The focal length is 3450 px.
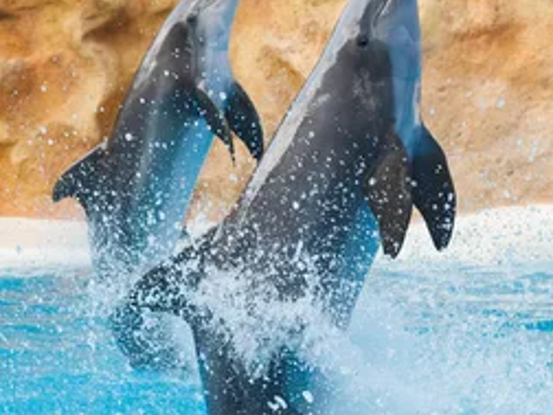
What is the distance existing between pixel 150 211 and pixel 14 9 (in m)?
12.9

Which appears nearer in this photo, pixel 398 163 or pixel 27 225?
pixel 398 163

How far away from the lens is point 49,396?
1438cm

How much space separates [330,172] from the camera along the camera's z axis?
10600 mm

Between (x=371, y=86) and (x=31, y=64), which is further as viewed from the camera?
(x=31, y=64)

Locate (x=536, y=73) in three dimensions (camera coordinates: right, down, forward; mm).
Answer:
(2098, -1080, 27825)

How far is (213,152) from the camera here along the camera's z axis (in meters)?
27.8

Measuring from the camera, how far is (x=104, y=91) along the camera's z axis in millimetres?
26906

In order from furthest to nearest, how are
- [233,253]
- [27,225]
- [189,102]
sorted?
1. [27,225]
2. [189,102]
3. [233,253]

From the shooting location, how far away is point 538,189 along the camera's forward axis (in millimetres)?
27824

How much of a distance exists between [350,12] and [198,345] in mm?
1356

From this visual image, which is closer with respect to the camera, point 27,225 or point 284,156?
point 284,156

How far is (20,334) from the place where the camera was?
17.1 metres

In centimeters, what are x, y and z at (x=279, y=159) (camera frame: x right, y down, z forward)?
(1, -15, 1071)

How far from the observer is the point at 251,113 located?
1425 centimetres

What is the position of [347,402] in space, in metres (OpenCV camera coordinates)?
(0.22, 0.61, 10.78)

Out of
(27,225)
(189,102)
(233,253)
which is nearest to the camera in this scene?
(233,253)

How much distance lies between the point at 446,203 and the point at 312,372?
669mm

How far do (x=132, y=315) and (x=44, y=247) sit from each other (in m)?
9.55

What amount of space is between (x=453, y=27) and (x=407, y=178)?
57.3ft

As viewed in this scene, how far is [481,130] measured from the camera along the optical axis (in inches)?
1093

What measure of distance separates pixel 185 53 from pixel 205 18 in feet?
0.69

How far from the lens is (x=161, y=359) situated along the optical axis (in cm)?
1403
